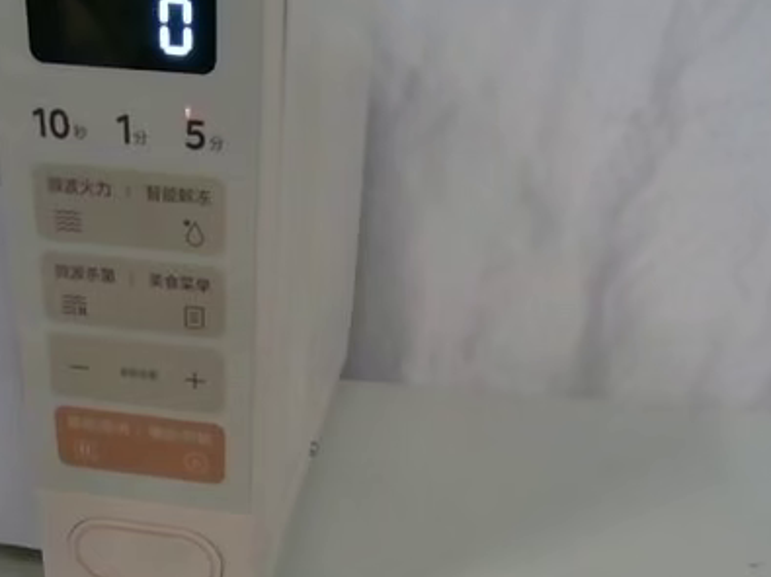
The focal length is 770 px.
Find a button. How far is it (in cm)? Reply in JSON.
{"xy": [86, 203], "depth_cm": 22.6}
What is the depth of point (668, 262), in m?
0.564
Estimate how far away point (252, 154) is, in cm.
21.6
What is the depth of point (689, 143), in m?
0.531
